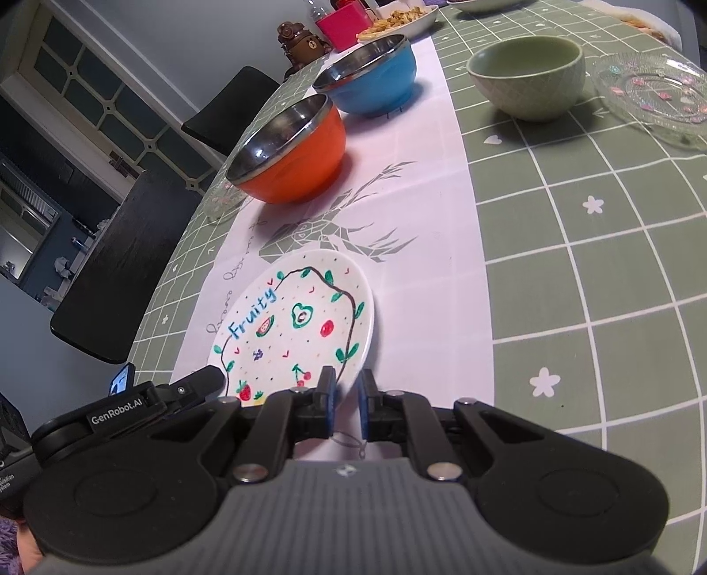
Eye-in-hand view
Between the spot at column 416, row 181 and the spot at column 564, row 246, the one that lies farther from the camera is the spot at column 416, row 181.
The distance from the camera to the spot at column 207, row 307 is 32.3 cm.
Of the spot at column 249, row 229 and the spot at column 265, row 374, the camera is closer to the spot at column 265, row 374.
Straight-line distance, the spot at column 564, row 246 to the spot at column 300, row 178: 21.7 cm.
The depth of the spot at column 468, row 324 is 16.0 cm.
The estimated distance from the spot at column 265, row 374 to the spot at column 468, row 324 is 12.2 cm.
